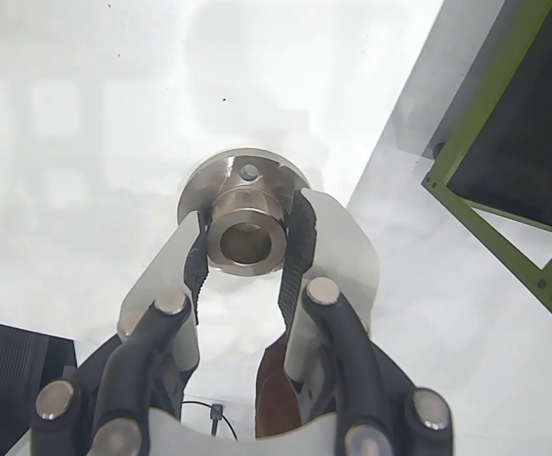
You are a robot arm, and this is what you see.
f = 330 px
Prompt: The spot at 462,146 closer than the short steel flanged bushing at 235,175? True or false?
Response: False.

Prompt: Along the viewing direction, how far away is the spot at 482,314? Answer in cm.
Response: It's 107.4 cm away.

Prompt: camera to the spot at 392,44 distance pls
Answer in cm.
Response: Roughly 10.7 cm from the viewpoint.

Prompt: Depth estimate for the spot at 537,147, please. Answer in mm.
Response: It's roughly 643 mm from the lens.

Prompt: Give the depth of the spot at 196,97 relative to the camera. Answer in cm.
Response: Depth: 11.2 cm.

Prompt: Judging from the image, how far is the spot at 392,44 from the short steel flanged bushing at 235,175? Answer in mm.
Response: They're about 70 mm apart.

